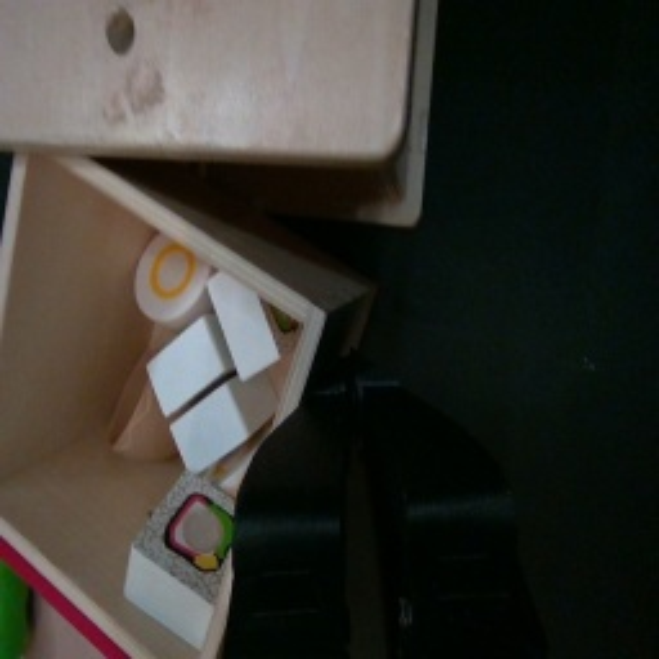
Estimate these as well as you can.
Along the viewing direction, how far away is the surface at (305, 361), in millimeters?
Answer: About 112mm
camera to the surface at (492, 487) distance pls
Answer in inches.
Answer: About 2.9in
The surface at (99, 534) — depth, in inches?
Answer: About 6.5in
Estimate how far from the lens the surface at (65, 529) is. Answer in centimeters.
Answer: About 16.3cm
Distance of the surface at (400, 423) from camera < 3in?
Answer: No
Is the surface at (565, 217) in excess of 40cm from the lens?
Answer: No
